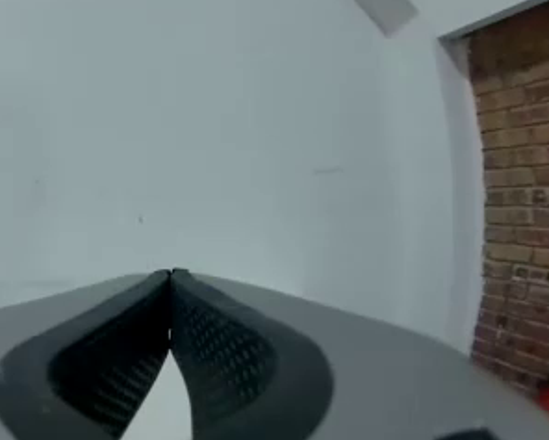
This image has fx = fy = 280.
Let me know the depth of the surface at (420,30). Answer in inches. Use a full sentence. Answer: The surface at (420,30) has a depth from the camera of 29.0 in.
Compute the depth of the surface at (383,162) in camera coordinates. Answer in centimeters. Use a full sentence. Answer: Along the camera's viewing axis, the surface at (383,162) is 85.5 cm out.
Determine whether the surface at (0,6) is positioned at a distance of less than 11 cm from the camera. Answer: No
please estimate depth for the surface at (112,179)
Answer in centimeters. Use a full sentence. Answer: The surface at (112,179) is at a depth of 46.1 cm.
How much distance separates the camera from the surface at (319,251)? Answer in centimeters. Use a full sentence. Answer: Measured from the camera, the surface at (319,251) is 75.8 cm away.
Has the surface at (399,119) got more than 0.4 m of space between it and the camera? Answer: Yes
